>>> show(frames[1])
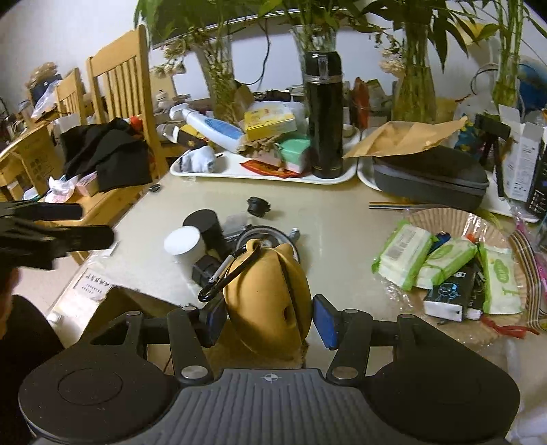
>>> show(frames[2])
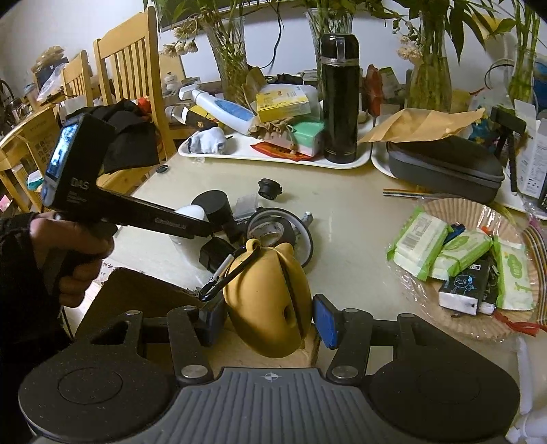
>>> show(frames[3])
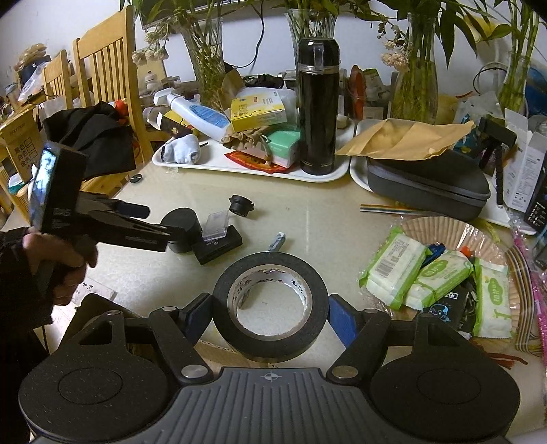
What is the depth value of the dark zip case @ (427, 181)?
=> 11.9 in
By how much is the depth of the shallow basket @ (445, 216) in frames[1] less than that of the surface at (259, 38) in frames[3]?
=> 20.1 in
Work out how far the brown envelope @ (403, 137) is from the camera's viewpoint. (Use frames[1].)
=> 13.7 in
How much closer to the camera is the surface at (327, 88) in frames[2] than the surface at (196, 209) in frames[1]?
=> 4.3 in
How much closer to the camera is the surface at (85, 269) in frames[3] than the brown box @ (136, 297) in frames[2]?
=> 2.4 in
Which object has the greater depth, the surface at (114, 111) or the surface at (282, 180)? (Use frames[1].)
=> the surface at (114, 111)
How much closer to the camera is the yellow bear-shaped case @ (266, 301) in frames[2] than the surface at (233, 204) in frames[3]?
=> 10.3 in
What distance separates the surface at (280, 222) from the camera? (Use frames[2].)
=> 13.0 in
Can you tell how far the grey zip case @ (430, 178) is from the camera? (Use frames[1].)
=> 12.7 in
